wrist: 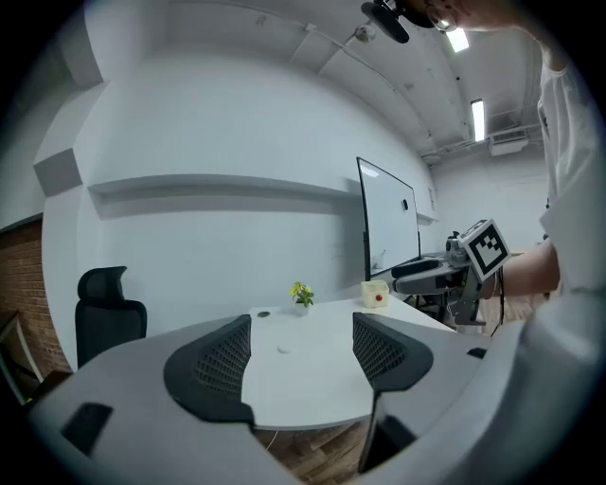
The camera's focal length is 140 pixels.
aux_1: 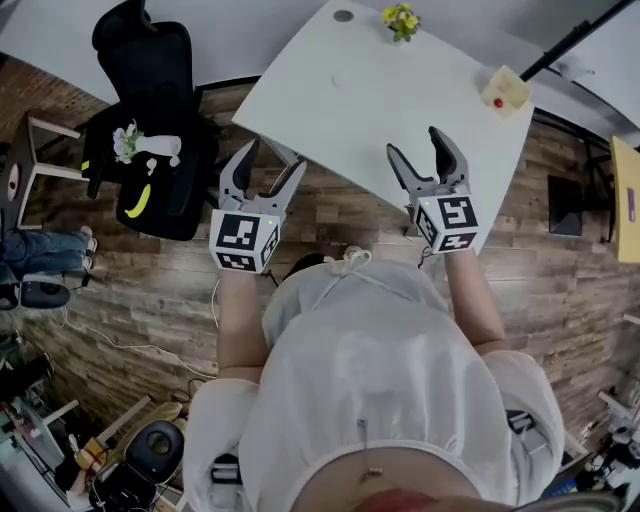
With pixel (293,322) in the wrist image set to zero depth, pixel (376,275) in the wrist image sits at 40.1cm.
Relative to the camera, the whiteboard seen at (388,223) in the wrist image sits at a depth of 111.1cm.
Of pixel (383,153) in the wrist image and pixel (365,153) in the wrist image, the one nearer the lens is pixel (365,153) in the wrist image.
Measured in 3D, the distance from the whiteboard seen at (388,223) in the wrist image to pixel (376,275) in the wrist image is 47.5cm.
